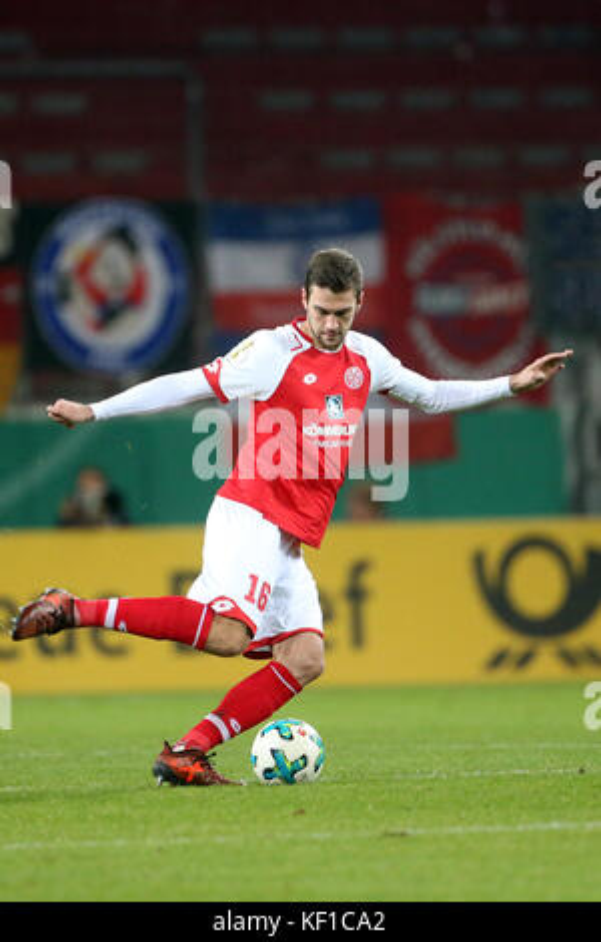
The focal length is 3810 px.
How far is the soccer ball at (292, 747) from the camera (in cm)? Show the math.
Endpoints: (250, 751), (325, 751)
Real size ≈ 28.2 cm
Size in the image = 325 - 250 = 75 px
Depth = focal length · real size / size in the image = 3810 · 28.2 / 75 = 1432.6 cm
